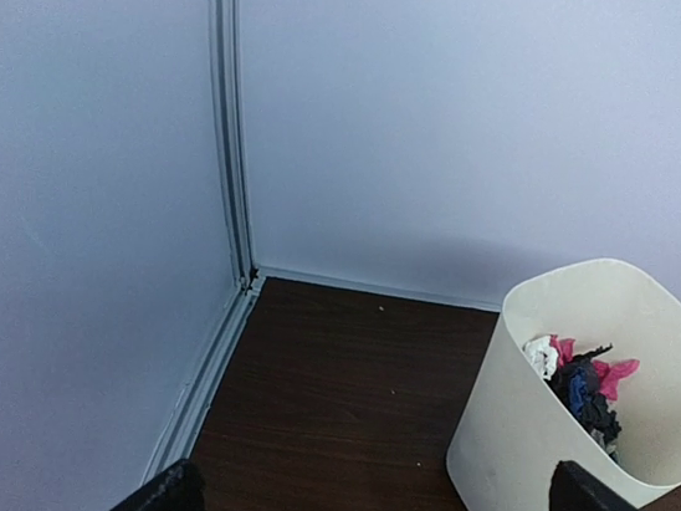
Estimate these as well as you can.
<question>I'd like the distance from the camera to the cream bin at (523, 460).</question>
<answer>~27.8 centimeters.</answer>
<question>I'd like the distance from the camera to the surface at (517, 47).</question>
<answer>~45.4 centimeters.</answer>
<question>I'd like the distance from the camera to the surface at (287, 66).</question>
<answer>~53.2 centimeters.</answer>
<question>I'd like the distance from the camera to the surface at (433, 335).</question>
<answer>~62.4 centimeters.</answer>
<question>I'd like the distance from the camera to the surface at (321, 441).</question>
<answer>~47.8 centimeters.</answer>
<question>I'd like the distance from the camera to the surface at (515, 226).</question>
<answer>~60.7 centimeters.</answer>
